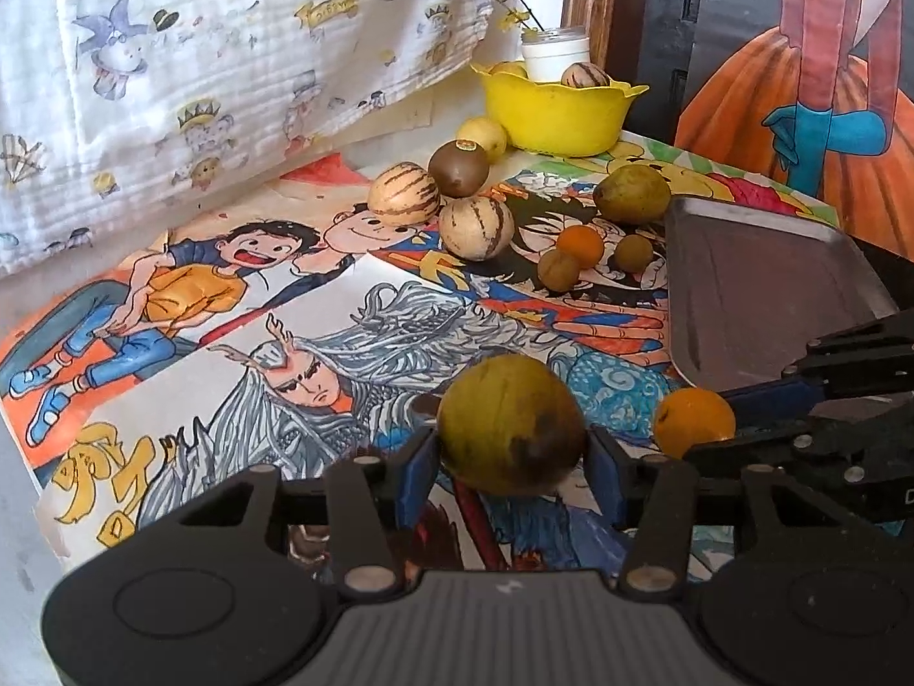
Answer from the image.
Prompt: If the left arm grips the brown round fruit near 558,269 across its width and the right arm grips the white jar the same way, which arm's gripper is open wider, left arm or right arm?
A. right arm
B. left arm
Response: A

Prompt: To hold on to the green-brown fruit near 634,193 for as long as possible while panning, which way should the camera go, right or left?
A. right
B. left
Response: A

